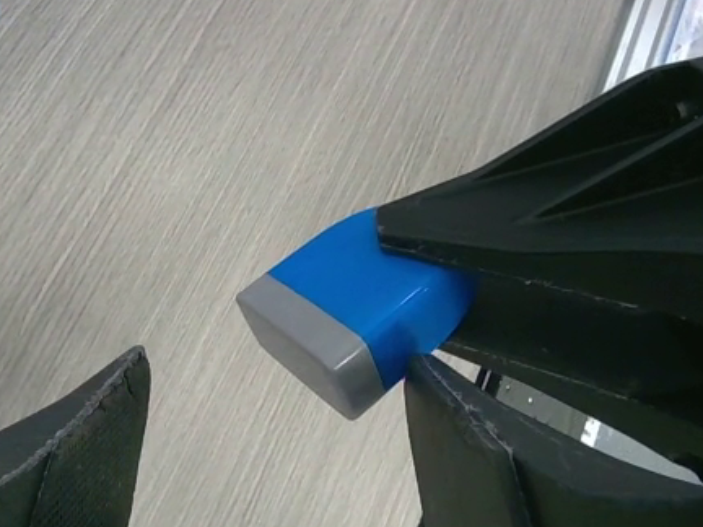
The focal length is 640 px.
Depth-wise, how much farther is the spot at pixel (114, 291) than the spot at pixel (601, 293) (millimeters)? Around 179 mm.
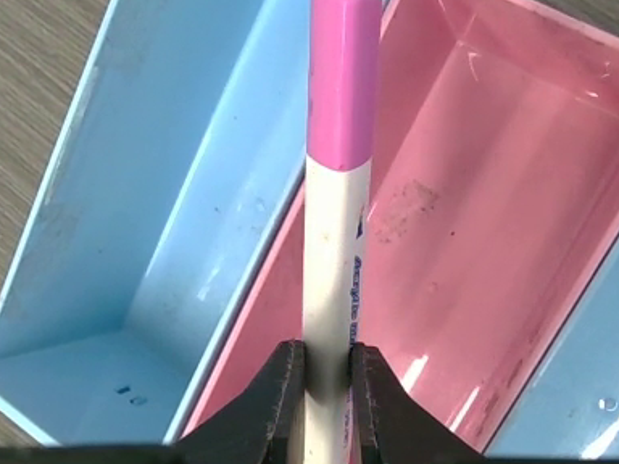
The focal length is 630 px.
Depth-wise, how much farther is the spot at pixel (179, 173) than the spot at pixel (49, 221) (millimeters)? Around 50 mm.
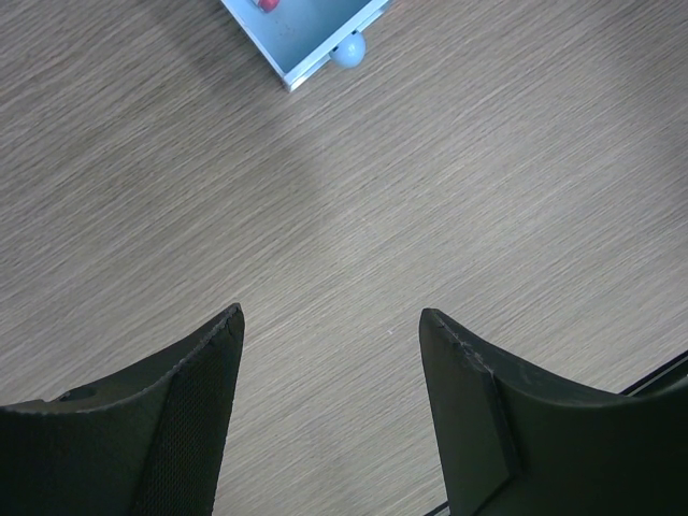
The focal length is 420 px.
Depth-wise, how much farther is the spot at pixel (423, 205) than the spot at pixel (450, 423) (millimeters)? Around 176 mm.
